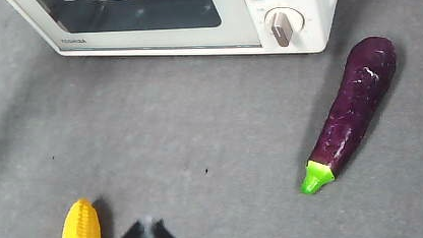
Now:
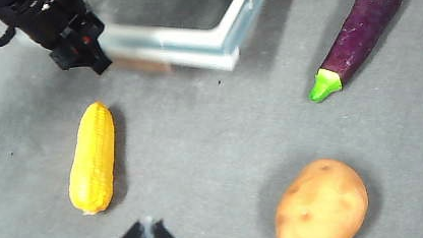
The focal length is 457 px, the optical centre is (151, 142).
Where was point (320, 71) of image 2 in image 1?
[310, 163]
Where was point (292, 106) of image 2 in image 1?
[284, 198]
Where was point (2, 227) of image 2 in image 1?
out of view
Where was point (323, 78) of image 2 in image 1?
[314, 171]
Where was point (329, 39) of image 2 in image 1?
[319, 121]
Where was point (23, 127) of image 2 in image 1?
[10, 224]
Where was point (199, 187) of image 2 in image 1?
out of view
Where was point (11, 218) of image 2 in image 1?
out of view
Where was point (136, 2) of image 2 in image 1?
[118, 82]
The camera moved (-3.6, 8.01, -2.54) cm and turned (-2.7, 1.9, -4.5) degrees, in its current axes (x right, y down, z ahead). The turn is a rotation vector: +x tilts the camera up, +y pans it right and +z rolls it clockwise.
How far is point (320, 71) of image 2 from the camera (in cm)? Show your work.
In image 1: (310, 163)
Lens distortion: small
With the camera's turn undone = (310, 163) rotated by (2.7, -1.9, 4.5) degrees = (292, 153)
Parallax in y = 153 - 71 = 82 px
Pixels from centre = 153 - 142 = 11 px
Depth = (focal length * move down - pixels from centre * move ahead) / parallax = (457 * 8.01 - 11 * (-2.54)) / 82 = (3660.57 - (-27.94)) / 82 = 3688.51 / 82 = 45.0 cm
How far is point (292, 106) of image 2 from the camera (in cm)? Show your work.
In image 1: (284, 198)
Lens distortion: small
With the camera's turn undone = (284, 198) rotated by (2.7, -1.9, 4.5) degrees = (263, 185)
Parallax in y = 185 - 106 = 79 px
Pixels from centre = 185 - 142 = 43 px
Depth = (focal length * move down - pixels from centre * move ahead) / parallax = (457 * 8.01 - 43 * (-2.54)) / 79 = (3660.57 - (-109.22)) / 79 = 3769.79 / 79 = 47.7 cm
